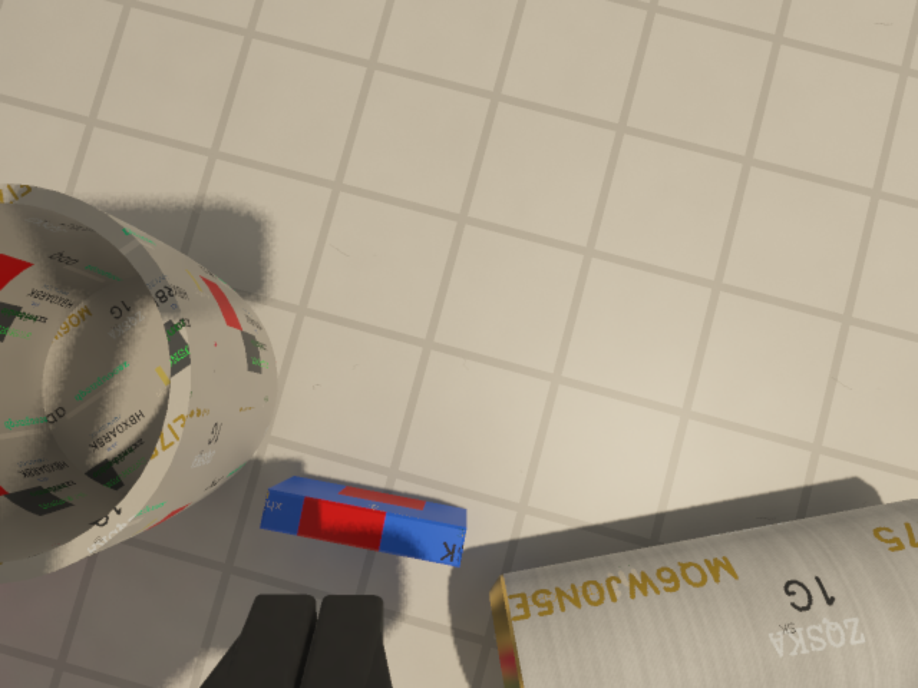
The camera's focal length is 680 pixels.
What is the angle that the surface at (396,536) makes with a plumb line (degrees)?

90°

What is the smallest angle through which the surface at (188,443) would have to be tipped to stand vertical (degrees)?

0°

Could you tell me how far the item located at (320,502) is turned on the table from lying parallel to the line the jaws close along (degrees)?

9°

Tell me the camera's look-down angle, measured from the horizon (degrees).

86°

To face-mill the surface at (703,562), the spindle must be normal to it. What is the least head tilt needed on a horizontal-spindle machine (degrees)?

25°

